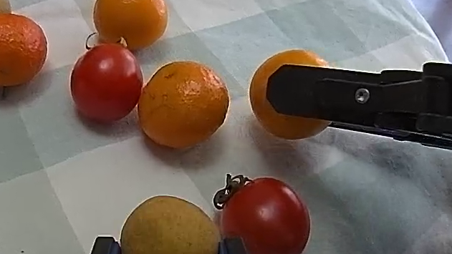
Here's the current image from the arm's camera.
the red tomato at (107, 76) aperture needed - 3.0 cm
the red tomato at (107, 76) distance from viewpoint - 17.7 cm
